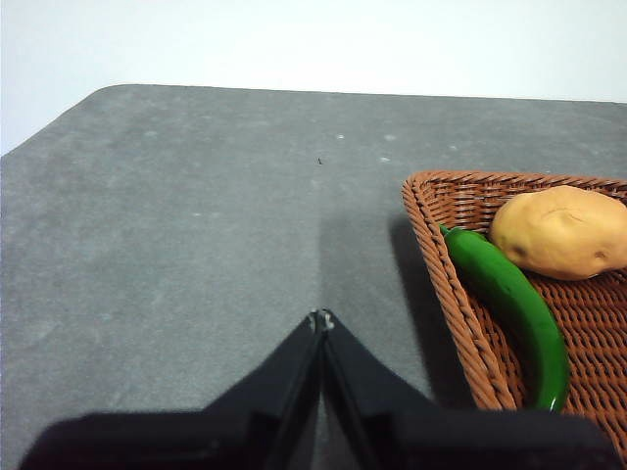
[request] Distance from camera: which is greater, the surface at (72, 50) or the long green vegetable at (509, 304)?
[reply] I think the surface at (72, 50).
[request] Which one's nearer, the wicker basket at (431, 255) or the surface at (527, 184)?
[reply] Looks like the wicker basket at (431, 255).
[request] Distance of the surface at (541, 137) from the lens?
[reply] Somewhere near 61.7 cm.
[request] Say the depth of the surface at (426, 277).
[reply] Roughly 34.3 cm.
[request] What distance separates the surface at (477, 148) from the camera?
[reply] Depth: 57.3 cm.
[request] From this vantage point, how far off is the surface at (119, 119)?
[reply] It's roughly 60.2 cm from the lens.
